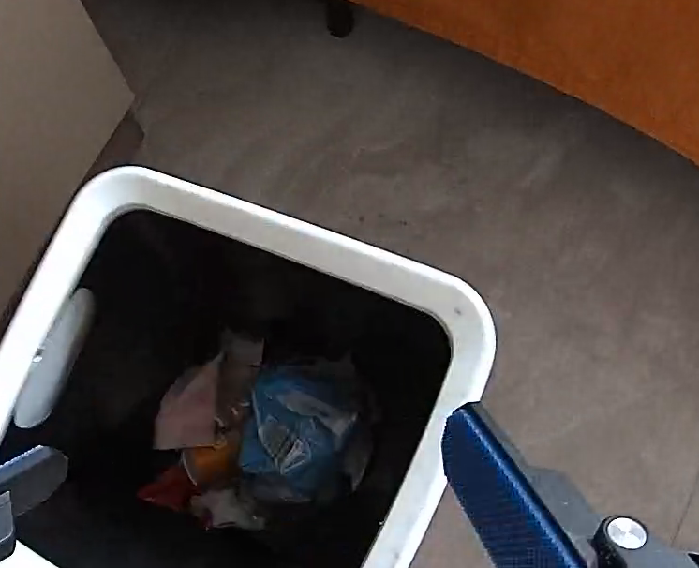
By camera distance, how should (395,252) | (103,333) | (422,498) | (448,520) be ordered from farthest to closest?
(395,252), (448,520), (103,333), (422,498)

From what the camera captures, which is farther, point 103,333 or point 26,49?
point 26,49

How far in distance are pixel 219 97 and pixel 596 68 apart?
39.8 cm

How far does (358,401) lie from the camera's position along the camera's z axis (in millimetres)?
425

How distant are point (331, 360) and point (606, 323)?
293 mm

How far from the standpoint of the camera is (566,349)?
21.12 inches

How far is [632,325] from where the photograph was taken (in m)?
0.543

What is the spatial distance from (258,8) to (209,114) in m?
0.163

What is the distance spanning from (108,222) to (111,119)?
277 mm

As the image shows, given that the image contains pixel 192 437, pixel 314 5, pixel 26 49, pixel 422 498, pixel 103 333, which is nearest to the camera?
pixel 422 498

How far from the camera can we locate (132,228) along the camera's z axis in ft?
0.891

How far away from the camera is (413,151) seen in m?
0.590

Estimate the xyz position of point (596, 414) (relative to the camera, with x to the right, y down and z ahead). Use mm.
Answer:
(247, 126, 519)

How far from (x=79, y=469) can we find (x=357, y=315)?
203mm

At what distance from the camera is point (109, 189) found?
0.255 metres

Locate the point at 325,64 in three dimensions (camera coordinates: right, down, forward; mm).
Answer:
(-20, -246, 619)

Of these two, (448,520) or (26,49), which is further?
(448,520)

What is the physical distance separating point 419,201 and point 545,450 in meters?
0.273

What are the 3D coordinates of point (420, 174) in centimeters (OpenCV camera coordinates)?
(7.5, -11.0, 58.3)

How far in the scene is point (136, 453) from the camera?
423 mm

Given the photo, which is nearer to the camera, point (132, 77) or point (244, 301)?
point (244, 301)

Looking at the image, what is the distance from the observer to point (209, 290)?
0.394m

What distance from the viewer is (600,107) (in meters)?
0.477
